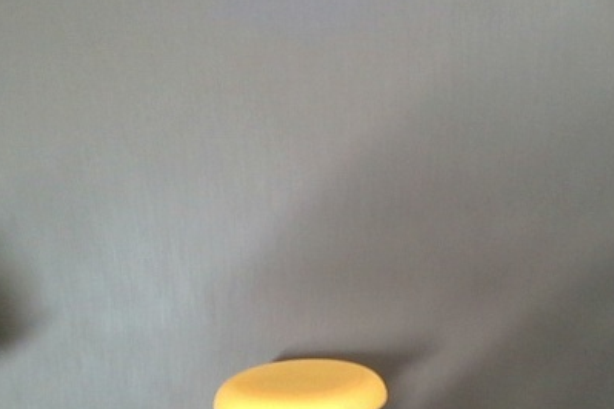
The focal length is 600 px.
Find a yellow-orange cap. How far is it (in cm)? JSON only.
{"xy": [296, 403], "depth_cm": 12.1}
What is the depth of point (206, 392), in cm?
16.1
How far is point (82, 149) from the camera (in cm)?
16.0
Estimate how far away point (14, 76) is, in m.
0.16
